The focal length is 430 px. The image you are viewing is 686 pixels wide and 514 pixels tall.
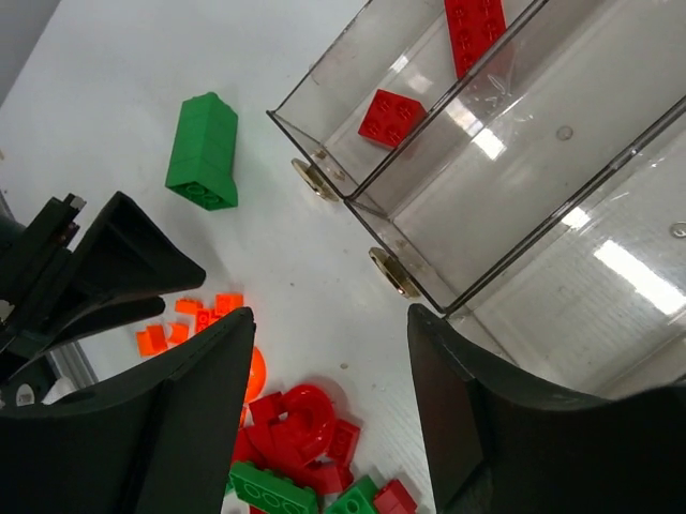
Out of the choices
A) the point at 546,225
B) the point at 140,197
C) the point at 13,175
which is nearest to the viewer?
the point at 546,225

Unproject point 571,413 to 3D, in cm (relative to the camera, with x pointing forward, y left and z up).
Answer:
(4.2, -2.3, -1.6)

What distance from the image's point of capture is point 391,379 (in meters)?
0.274

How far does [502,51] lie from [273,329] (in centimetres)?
23.0

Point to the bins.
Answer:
(354, 182)

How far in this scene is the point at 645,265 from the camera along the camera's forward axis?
21.9cm

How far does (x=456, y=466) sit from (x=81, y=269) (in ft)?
0.679

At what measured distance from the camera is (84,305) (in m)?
0.207

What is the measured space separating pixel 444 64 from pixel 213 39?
8.47 inches

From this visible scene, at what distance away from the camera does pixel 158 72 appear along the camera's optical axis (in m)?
0.399

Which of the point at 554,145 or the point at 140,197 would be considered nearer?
the point at 554,145

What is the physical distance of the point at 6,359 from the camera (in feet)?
0.735

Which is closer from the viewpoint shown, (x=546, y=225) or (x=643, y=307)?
(x=546, y=225)

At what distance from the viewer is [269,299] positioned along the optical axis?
0.321 metres

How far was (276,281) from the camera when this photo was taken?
0.320 m

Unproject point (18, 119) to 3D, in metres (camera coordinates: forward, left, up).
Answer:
(0.501, 0.390, 0.168)

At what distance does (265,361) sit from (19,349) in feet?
0.521

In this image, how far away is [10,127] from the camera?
1.665ft
